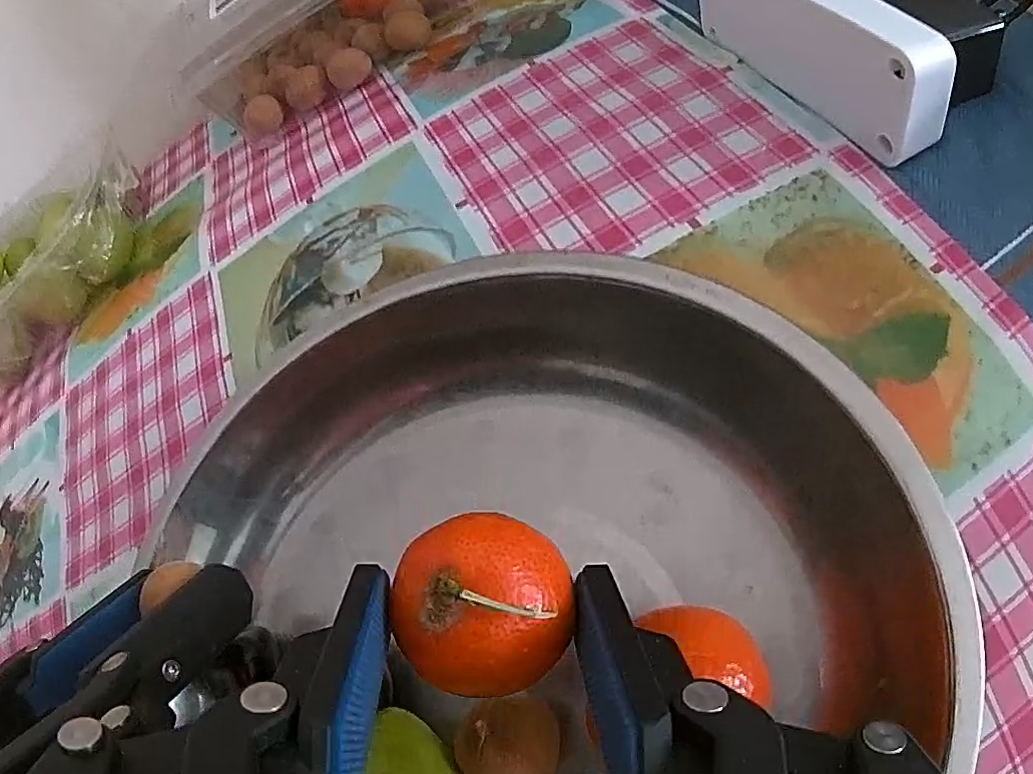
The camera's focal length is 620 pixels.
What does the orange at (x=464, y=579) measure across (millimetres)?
34 millimetres
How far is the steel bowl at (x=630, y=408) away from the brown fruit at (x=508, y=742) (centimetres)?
9.3 centimetres
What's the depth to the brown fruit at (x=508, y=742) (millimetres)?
126 millimetres
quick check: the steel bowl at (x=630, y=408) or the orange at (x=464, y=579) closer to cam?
the orange
